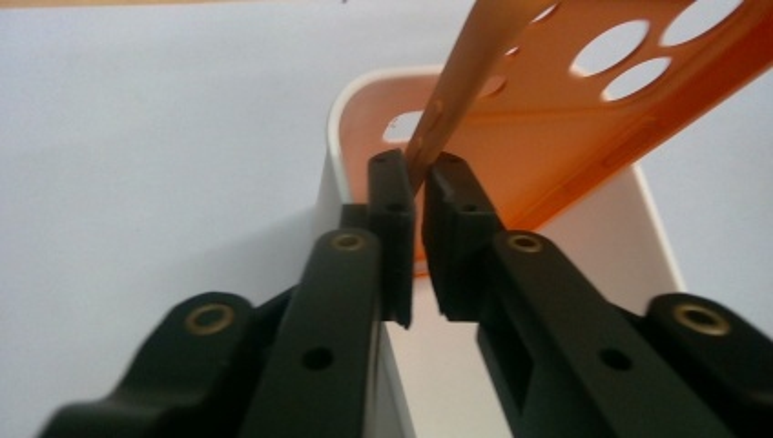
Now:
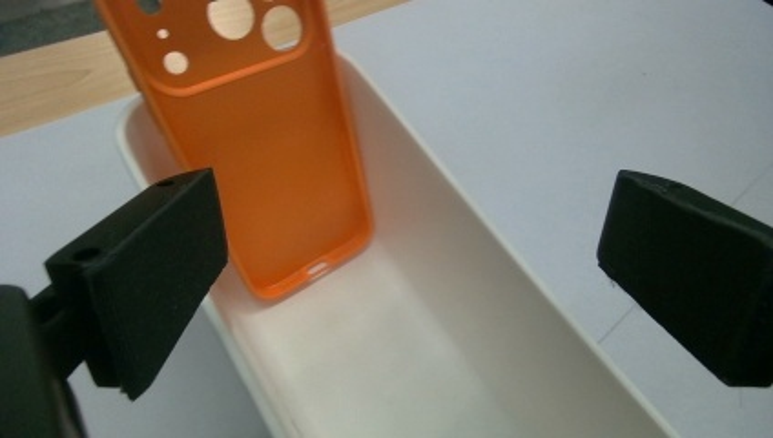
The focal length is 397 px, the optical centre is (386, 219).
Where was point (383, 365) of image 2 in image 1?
[469, 421]
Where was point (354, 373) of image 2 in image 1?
[439, 420]
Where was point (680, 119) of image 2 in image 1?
out of view
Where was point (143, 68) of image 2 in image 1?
moved
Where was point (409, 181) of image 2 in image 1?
[610, 272]
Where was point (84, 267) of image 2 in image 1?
on the gripper
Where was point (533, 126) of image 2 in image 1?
[693, 196]
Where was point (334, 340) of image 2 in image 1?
[428, 377]
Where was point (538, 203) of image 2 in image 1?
hidden
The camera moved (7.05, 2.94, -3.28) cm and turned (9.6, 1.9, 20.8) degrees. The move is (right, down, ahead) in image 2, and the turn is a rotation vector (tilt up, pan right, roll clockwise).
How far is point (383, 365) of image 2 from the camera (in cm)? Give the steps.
In image 1: (469, 421)
Lens distortion: small
With the camera's turn undone = (469, 421) rotated by (-9.6, -1.9, -20.8) degrees = (548, 463)
Disparity in x = 548 - 383 = 165 px
Pixels from centre = 548 - 386 = 162 px
Depth = (focal length * move right - pixels from centre * move ahead) / disparity = (397 * 7.05 - 162 * (-3.28)) / 165 = (2798.85 - (-531.36)) / 165 = 3330.21 / 165 = 20.2 cm
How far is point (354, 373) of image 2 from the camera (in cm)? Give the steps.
In image 1: (439, 420)
Lens distortion: small
With the camera's turn undone = (439, 420) rotated by (-9.6, -1.9, -20.8) degrees = (517, 475)
Disparity in x = 517 - 354 = 163 px
Pixels from centre = 517 - 386 = 131 px
Depth = (focal length * move right - pixels from centre * move ahead) / disparity = (397 * 7.05 - 131 * (-3.28)) / 163 = (2798.85 - (-429.68)) / 163 = 3228.53 / 163 = 19.8 cm
